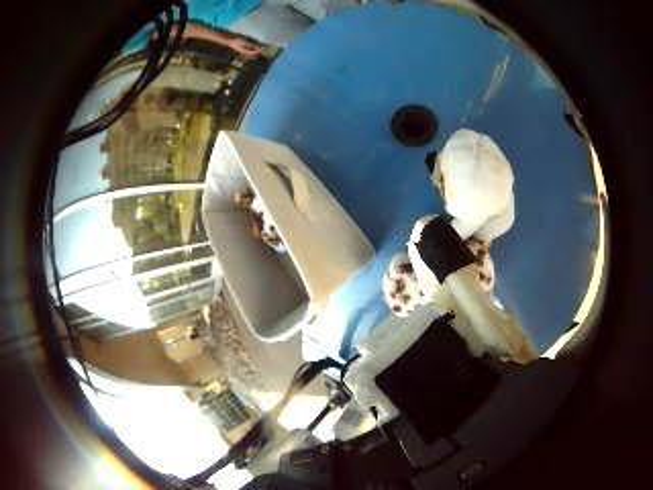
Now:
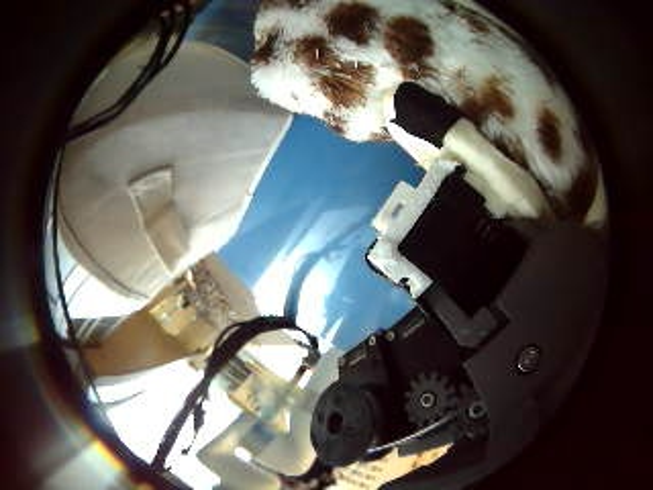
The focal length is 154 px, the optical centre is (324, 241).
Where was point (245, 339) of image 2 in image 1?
[307, 372]
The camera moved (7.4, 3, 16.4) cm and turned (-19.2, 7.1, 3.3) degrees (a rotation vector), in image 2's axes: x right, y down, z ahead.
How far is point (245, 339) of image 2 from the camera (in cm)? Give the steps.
In image 1: (307, 372)
Lens distortion: too large to triangulate
Estimated depth ≈ 23.9 cm
